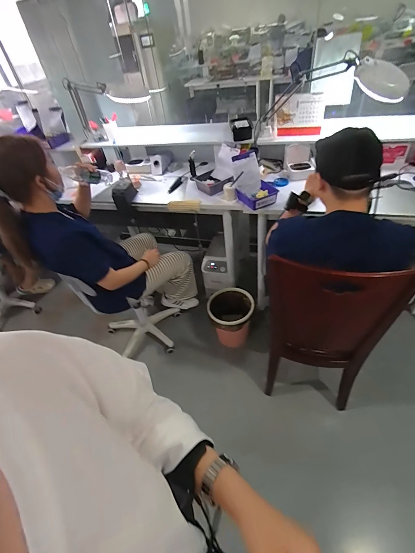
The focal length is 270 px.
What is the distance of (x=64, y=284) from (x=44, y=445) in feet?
7.126

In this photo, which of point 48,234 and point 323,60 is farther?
point 323,60

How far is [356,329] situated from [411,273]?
0.988ft

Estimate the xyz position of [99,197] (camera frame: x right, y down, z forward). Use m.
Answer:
(-0.639, -0.468, 1.619)

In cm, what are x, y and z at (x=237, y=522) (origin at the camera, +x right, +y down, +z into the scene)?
(3.4, 28.1, 31.2)

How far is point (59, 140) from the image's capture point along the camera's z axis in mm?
1792

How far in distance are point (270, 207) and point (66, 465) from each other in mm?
1281

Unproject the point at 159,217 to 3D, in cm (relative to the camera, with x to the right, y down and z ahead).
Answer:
(-27.7, -34.3, 160.1)

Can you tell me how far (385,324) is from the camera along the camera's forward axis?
0.913 meters

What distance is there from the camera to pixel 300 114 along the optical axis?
1.444 meters

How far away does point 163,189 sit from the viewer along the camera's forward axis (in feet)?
5.225

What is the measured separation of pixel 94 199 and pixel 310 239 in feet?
4.250

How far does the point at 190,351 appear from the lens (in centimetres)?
171.5

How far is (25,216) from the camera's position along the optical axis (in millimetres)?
1016

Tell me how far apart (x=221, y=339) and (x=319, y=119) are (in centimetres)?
136.0

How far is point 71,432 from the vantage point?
0.241 meters

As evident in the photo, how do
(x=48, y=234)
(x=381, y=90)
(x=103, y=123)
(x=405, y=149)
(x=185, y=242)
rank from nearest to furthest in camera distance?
(x=48, y=234)
(x=381, y=90)
(x=405, y=149)
(x=103, y=123)
(x=185, y=242)

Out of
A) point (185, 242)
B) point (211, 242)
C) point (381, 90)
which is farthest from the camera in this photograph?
point (185, 242)

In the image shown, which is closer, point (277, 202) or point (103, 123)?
point (277, 202)

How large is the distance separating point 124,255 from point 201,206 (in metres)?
0.476

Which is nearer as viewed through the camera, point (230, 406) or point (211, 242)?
point (230, 406)

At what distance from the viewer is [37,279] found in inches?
84.04

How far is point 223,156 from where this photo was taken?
1.516m
